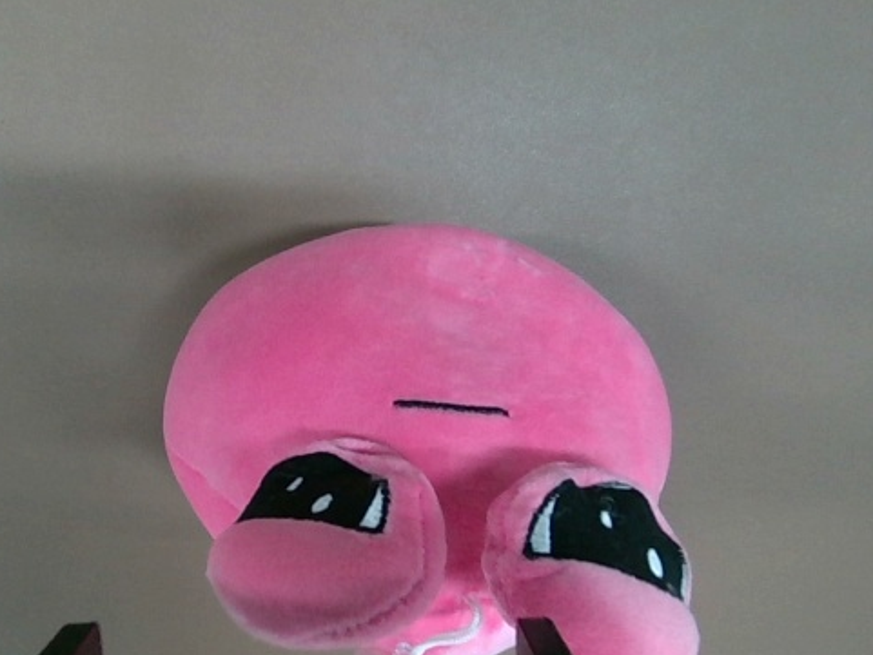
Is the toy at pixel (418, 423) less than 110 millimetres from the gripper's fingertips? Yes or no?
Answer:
Yes
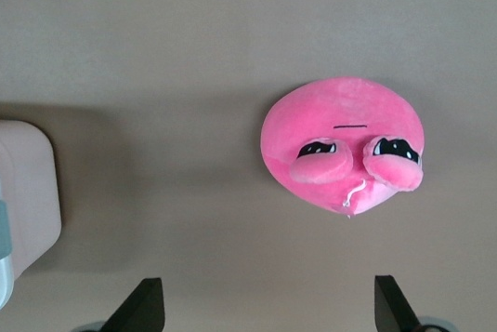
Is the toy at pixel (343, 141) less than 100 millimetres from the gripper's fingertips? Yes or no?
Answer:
No
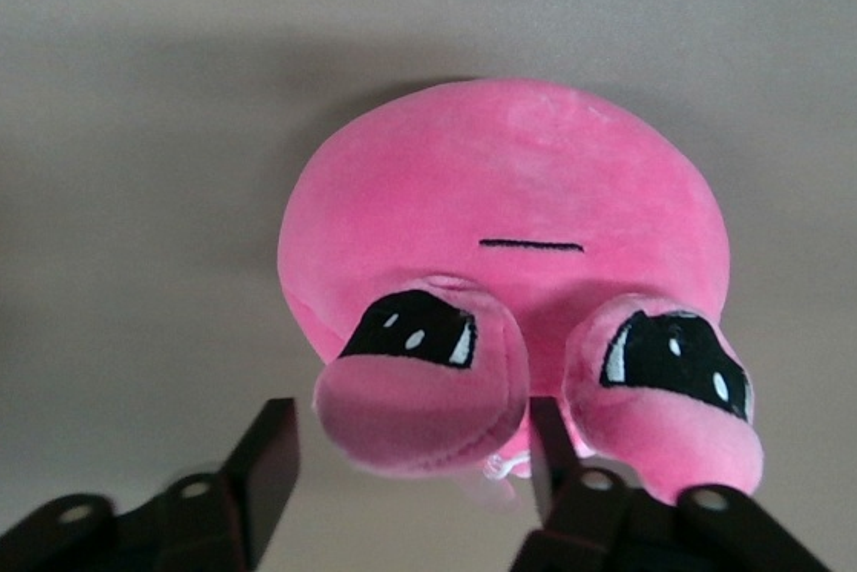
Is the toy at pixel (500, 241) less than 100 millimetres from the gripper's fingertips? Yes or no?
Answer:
Yes
